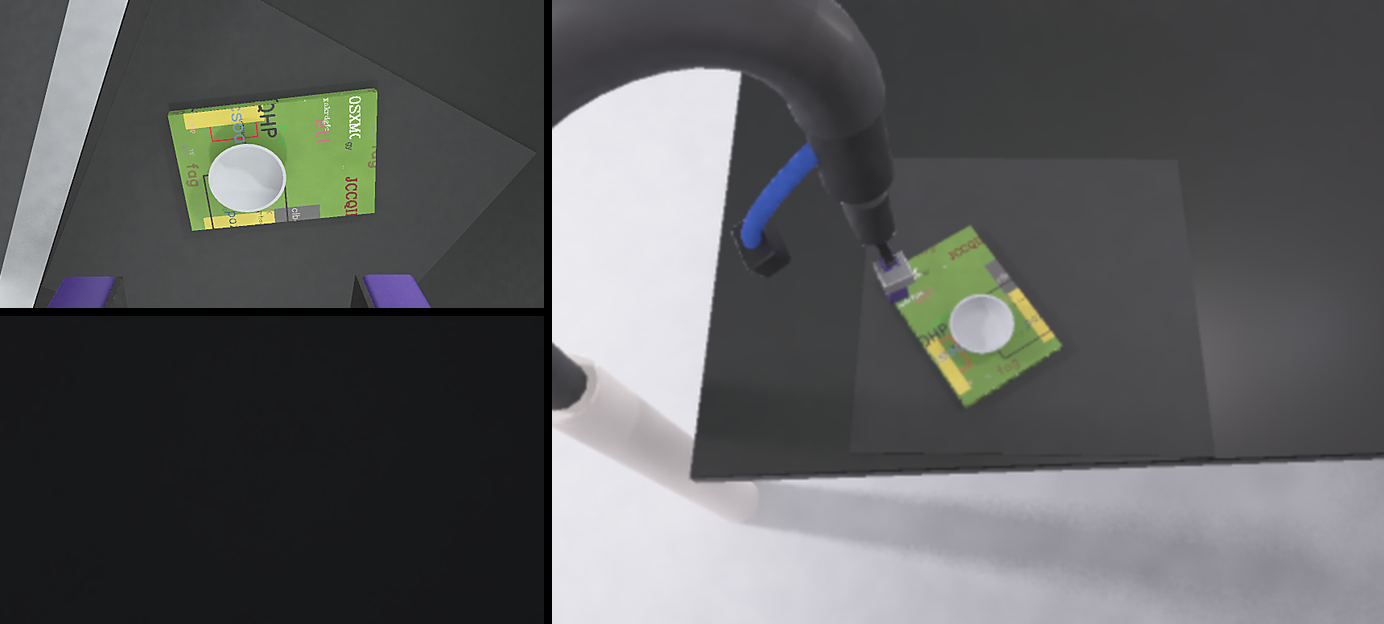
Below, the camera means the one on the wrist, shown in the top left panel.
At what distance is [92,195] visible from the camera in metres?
0.405

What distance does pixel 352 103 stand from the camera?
14.46 inches

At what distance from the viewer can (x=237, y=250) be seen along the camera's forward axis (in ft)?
1.474

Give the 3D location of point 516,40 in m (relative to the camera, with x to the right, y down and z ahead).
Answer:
(0.230, -0.109, 0.365)

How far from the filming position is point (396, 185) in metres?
0.424

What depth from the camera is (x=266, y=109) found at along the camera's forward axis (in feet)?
1.194

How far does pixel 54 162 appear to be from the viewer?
1.135m

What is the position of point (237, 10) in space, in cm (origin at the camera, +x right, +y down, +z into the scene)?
(-3.2, -13.1, 33.2)

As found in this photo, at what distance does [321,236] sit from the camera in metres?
0.449

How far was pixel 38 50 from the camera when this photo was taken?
34.66 inches

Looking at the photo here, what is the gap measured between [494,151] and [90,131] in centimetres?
42.7

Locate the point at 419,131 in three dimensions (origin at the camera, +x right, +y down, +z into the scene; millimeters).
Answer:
(152, -24, 397)

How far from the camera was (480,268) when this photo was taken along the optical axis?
488 millimetres

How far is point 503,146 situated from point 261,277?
1.019 ft

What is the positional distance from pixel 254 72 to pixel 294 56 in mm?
42
